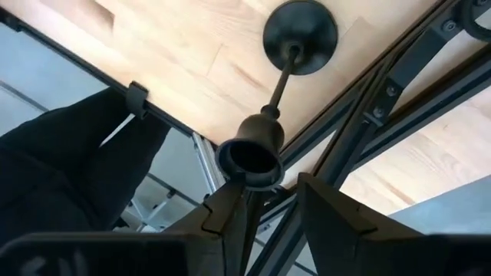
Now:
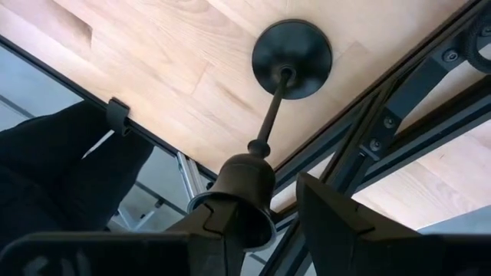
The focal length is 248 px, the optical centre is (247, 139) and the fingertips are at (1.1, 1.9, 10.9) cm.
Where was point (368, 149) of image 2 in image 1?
[372, 116]
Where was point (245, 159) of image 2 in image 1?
[258, 117]
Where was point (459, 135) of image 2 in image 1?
[460, 103]
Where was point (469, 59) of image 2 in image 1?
[466, 28]
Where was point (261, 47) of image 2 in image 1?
[271, 26]
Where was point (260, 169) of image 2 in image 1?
[272, 124]
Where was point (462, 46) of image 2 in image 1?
[460, 16]
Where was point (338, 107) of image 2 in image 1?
[344, 82]
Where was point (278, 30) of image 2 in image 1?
[286, 9]
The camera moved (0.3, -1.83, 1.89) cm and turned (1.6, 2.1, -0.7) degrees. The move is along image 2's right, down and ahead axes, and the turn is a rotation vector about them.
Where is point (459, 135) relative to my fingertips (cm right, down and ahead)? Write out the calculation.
In image 1: (460, 103)
Lens distortion: small
Without the rotation = (460, 103) rotated by (-1.6, -2.1, 0.7) degrees = (444, 113)
Shift in y = 113 - 135 = -22 px
Pixels from centre = 113 - 139 = -26 px
Depth = (focal length · move down - pixels from centre · move ahead) / shift = (248 · (-1.83) - (-26) · 1.89) / (-22) = (-453.84 - (-49.14)) / (-22) = -404.7 / (-22) = 18.4 cm
Right of the camera ≈ 15.9 cm
Down from the camera ≈ -0.3 cm
From the fingertips = (right, down, depth) - fingertips = (15.9, -0.3, 18.4) - (1.1, 1.9, 10.9) = (14.8, -2.2, 7.5) cm
Would closing now pinch that exact spot? no
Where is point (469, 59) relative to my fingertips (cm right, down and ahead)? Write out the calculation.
In image 1: (466, 28)
Lens distortion: small
Without the rotation = (466, 28) rotated by (-1.6, -2.1, 0.7) degrees = (449, 42)
Shift in x = 449 - 469 = -20 px
Pixels from centre = 449 - 247 = 202 px
Depth = (focal length · move right - pixels from centre · move ahead) / shift = (248 · 0.3 - 202 · 1.89) / (-20) = (74.4 - 381.78) / (-20) = -307.38 / (-20) = 15.4 cm
Right of the camera ≈ 14.0 cm
Down from the camera ≈ -5.0 cm
From the fingertips = (right, down, depth) - fingertips = (14.0, -5.0, 15.4) - (1.1, 1.9, 10.9) = (12.9, -6.9, 4.5) cm
Would closing now pinch that exact spot? no
